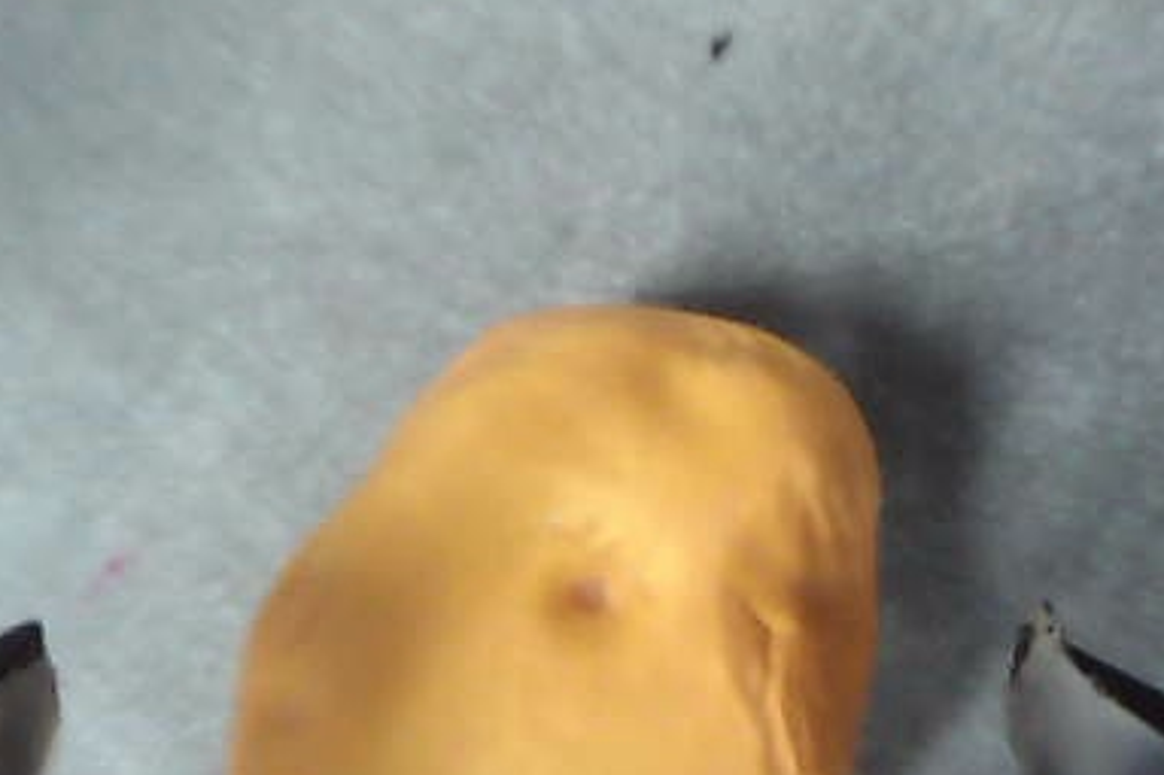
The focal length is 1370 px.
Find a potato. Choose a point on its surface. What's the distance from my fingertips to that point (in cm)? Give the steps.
Where the fingertips would meet: at (536, 661), depth ~ 13.4 cm
Potato: at (560, 691), depth ~ 12.4 cm
Forward = object depth - fingertip depth = 12.4 - 13.4 = -1.0 cm
Right of the fingertips ~ 0.2 cm
Down from the fingertips ~ 0.1 cm
Total distance = sqrt(forward**2 + right**2 + down**2) = sqrt((-1.0)**2 + 0.2**2 + 0.1**2) = 1.0 cm
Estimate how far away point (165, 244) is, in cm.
19.8
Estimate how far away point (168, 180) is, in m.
0.199
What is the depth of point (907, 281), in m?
0.176
